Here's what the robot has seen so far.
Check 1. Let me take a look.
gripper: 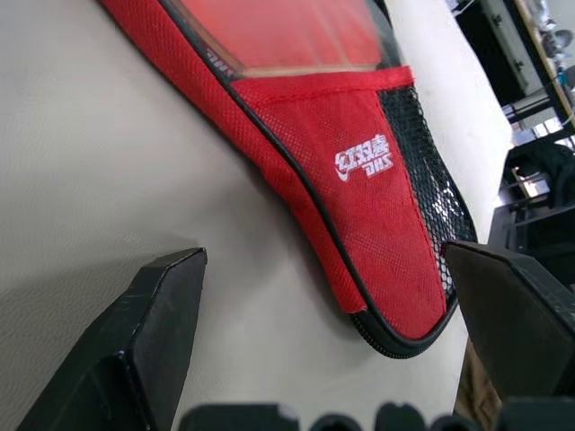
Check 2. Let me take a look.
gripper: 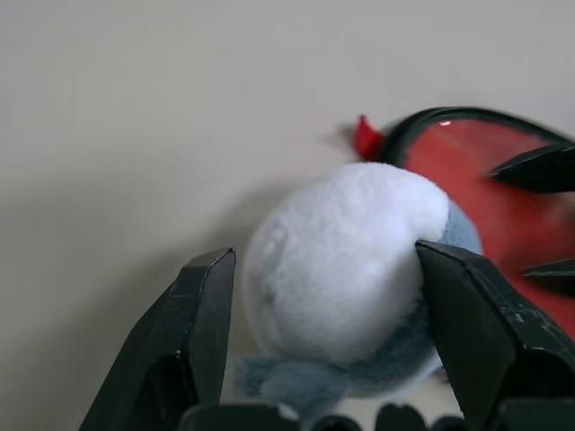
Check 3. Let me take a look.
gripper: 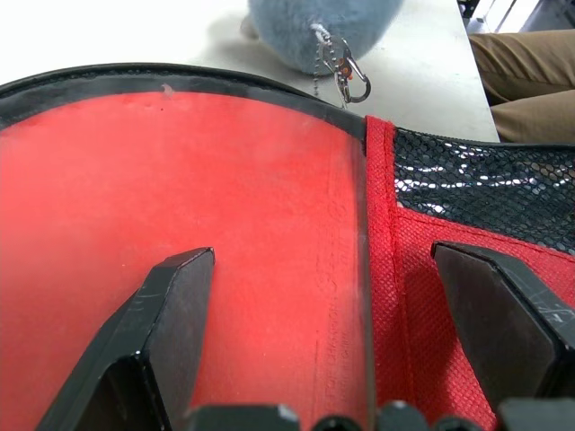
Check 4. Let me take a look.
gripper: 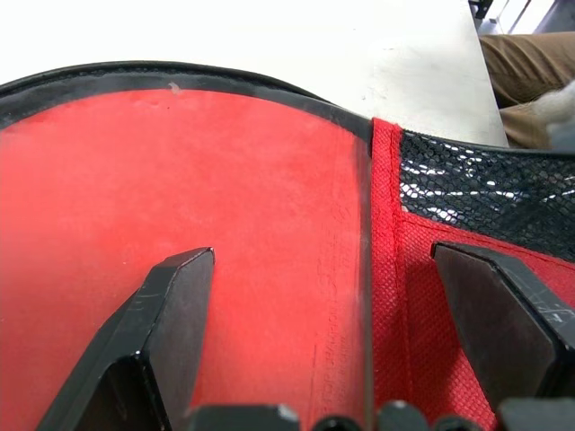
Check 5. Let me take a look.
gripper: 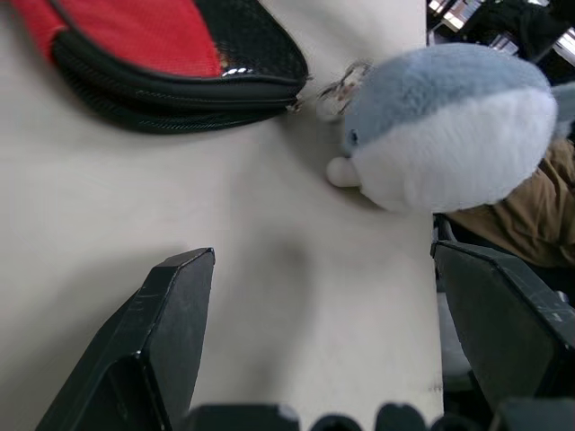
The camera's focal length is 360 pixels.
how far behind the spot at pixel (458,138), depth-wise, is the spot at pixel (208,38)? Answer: 1.1 inches.
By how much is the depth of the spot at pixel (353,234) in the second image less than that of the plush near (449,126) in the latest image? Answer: 1.4 inches.
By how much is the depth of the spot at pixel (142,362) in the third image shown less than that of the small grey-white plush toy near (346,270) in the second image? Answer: 1.1 inches.
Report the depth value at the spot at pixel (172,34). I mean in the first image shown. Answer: 4.1 inches.
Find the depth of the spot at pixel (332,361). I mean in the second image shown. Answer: 3.4 inches.
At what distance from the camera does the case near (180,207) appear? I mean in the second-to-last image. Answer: 4.6 inches.
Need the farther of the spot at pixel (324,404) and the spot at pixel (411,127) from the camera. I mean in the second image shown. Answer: The spot at pixel (411,127).
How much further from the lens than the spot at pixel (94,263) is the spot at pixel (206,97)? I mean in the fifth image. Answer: 1.5 inches.
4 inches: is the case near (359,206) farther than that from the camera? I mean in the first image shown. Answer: Yes.
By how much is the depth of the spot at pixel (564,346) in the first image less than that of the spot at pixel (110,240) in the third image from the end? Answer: 2.0 inches.
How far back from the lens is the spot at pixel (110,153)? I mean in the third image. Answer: 5.1 inches.
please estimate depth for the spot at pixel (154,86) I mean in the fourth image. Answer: 6.0 inches.
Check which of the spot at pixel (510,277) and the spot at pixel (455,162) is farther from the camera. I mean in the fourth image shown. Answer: The spot at pixel (455,162).
